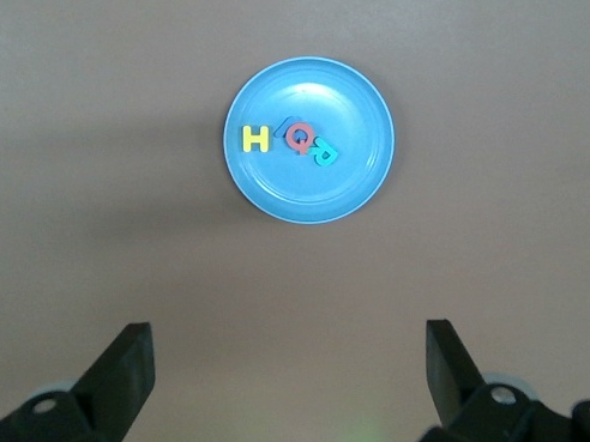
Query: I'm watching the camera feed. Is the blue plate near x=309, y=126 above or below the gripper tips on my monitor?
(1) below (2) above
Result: (2) above
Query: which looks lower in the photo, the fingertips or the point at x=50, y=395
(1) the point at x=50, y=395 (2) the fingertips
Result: (1) the point at x=50, y=395
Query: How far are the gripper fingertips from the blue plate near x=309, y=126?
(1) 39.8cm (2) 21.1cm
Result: (1) 39.8cm
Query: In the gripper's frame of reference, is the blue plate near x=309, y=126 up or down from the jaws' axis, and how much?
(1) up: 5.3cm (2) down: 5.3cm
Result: (1) up: 5.3cm
